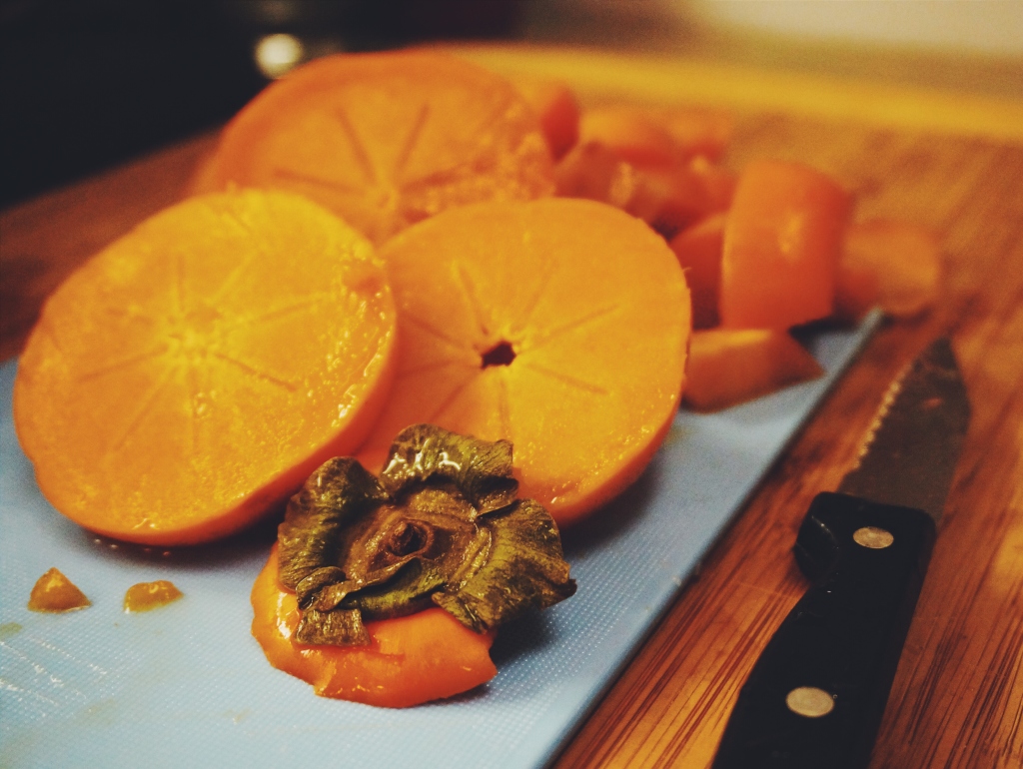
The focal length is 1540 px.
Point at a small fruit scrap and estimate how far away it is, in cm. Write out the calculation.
Pixel: (407, 571)
Endpoints: (265, 651), (531, 501)
Apparent size = √((531 − 265)² + (651 − 501)²) = 305 px
Physical size ≈ 5.2 cm
Depth = focal length × physical size ÷ apparent size = 1540 × 5.2 ÷ 305 = 26.3 cm
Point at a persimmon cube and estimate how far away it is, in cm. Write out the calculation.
Pixel: (780, 247)
Endpoints: (762, 327), (799, 165)
Apparent size = √((799 − 762)² + (327 − 165)²) = 166 px
Physical size ≈ 3.6 cm
Depth = focal length × physical size ÷ apparent size = 1540 × 3.6 ÷ 166 = 33.4 cm
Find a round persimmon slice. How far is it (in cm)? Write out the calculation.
Pixel: (207, 369)
Endpoints: (41, 484), (373, 249)
Apparent size = √((373 − 41)² + (484 − 249)²) = 407 px
Physical size ≈ 7.7 cm
Depth = focal length × physical size ÷ apparent size = 1540 × 7.7 ÷ 407 = 29.1 cm
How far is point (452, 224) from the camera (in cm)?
30.8
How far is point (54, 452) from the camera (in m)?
0.290
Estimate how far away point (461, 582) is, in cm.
25.8
